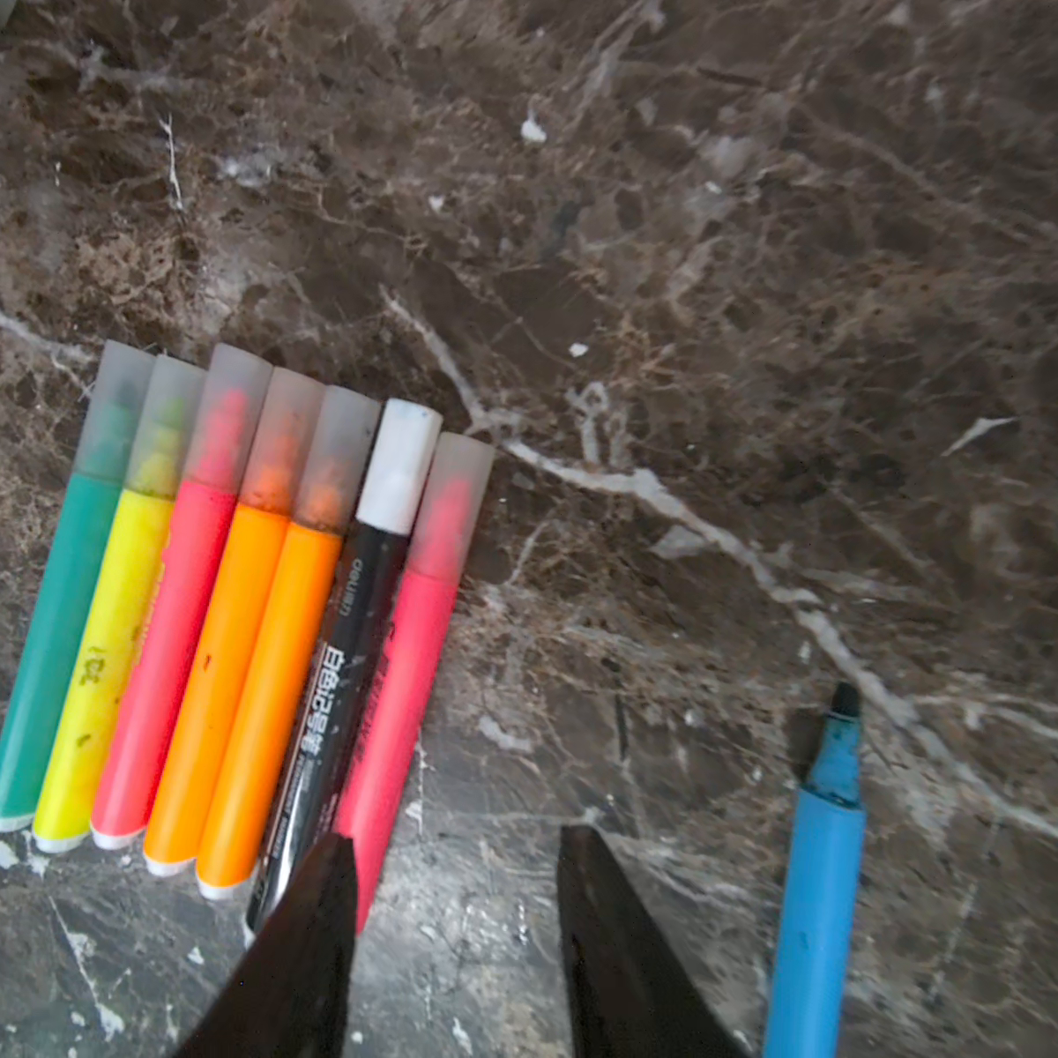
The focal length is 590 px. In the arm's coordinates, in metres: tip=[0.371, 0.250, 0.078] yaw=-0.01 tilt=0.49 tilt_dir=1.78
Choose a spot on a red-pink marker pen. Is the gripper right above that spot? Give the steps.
Red-pink marker pen: pixel (402, 685)
Spot straight below the gripper: (487, 724)
Gap right in the image ≈ -0.022 m
Gap up in the image ≈ 0.012 m
Image right, in the arm's axes = (cos(yaw), sin(yaw)) = (cos(-0.01), sin(-0.01)) = (1.000, -0.010)
Image up, in the arm's axes = (-sin(yaw), cos(yaw)) = (0.010, 1.000)
Move = gap right × image right + gap up × image up = -0.022 × (1.000, -0.010) + 0.012 × (0.010, 1.000) = (-0.022, 0.012) m
New position = tip + move = (0.371, 0.250) + (-0.022, 0.012) = (0.349, 0.262) m
Length of the move = √((-0.022)² + 0.012²) = 0.025 m
Lined up (within 0.02 m)? 0.025 ≥ 0.02, so no
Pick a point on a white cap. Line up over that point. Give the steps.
White cap: pixel (408, 431)
Spot straight below the gripper: (487, 724)
Gap right in the image ≈ -0.020 m
Gap up in the image ≈ 0.074 m
Image right, in the arm's axes = (cos(yaw), sin(yaw)) = (cos(-0.01), sin(-0.01)) = (1.000, -0.010)
Image up, in the arm's axes = (-sin(yaw), cos(yaw)) = (0.010, 1.000)
Move = gap right × image right + gap up × image up = -0.020 × (1.000, -0.010) + 0.074 × (0.010, 1.000) = (-0.019, 0.074) m
New position = tip + move = (0.371, 0.250) + (-0.019, 0.074) = (0.352, 0.324) m
Length of the move = √((-0.019)² + 0.074²) = 0.076 m
Lined up before the move (within 0.02 m)? 0.076 ≥ 0.02, so no
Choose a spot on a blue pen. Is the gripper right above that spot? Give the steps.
Blue pen: pixel (808, 923)
Spot straight below the gripper: (487, 724)
Gap right in the image ≈ 0.079 m
Gap up in the image ≈ -0.038 m
Image right, in the arm's axes = (cos(yaw), sin(yaw)) = (cos(-0.01), sin(-0.01)) = (1.000, -0.010)
Image up, in the arm's axes = (-sin(yaw), cos(yaw)) = (0.010, 1.000)
Move = gap right × image right + gap up × image up = 0.079 × (1.000, -0.010) + (-0.038) × (0.010, 1.000) = (0.079, -0.039) m
New position = tip + move = (0.371, 0.250) + (0.079, -0.039) = (0.450, 0.211) m
Length of the move = √(0.079² + (-0.039)²) = 0.088 m
Lined up (within 0.02 m)? 0.088 ≥ 0.02, so no
